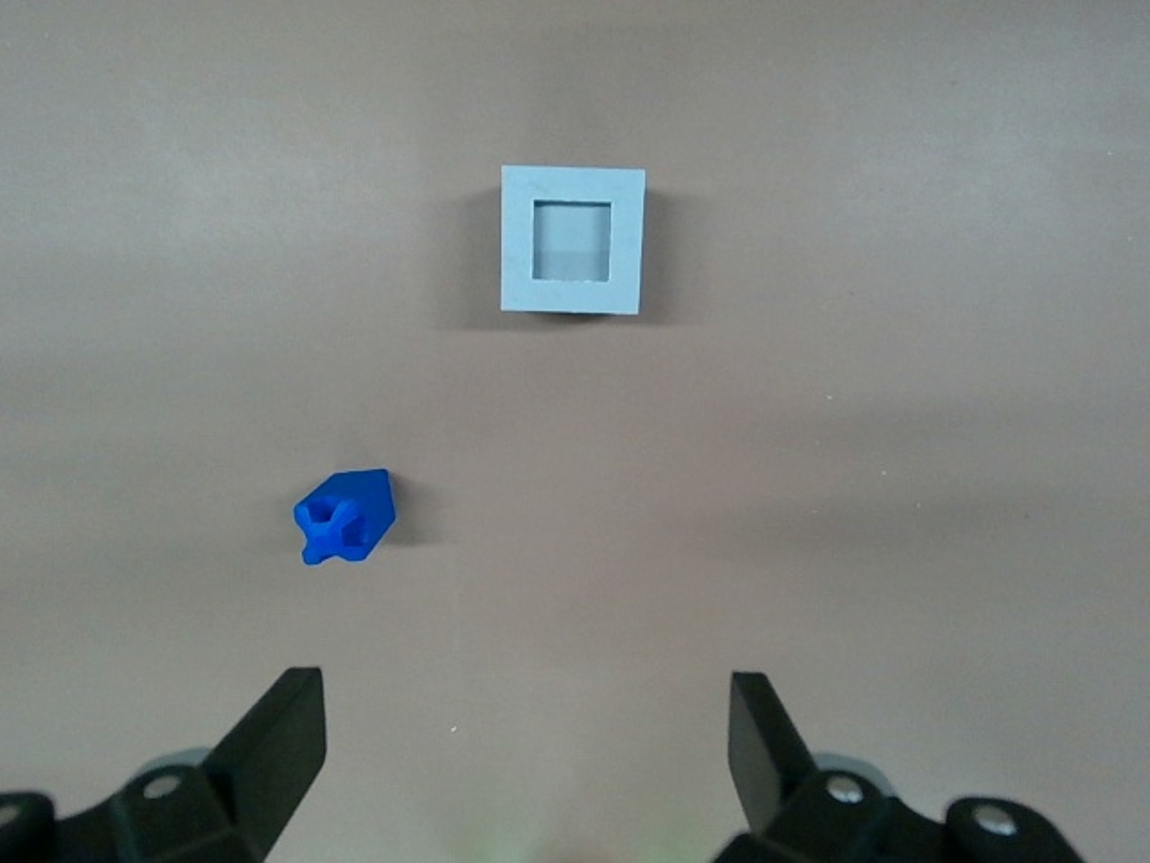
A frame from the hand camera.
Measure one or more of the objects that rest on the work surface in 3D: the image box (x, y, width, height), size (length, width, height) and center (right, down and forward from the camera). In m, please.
- blue plastic block: [295, 469, 102, 97], [0.050, 0.050, 0.090], [-0.168, 0.060, 0.522] m

